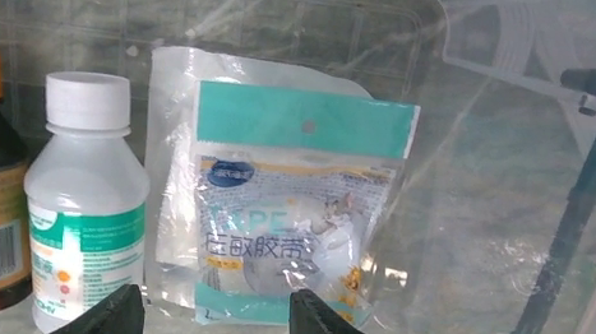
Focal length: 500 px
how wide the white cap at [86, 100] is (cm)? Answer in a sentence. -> The span of the white cap at [86, 100] from edge to edge is 2.8 centimeters.
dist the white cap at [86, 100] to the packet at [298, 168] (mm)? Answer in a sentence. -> From the white cap at [86, 100] to the packet at [298, 168] it is 76 millimeters.
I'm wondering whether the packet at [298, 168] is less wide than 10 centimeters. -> Yep
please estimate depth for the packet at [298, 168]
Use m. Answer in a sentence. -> The packet at [298, 168] has a depth from the camera of 0.179 meters.
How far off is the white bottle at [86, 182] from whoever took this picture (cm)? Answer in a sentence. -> From the lens, the white bottle at [86, 182] is about 17.4 centimeters away.
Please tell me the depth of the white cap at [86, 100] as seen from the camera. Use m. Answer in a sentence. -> In this image, the depth of the white cap at [86, 100] is roughly 0.167 meters.
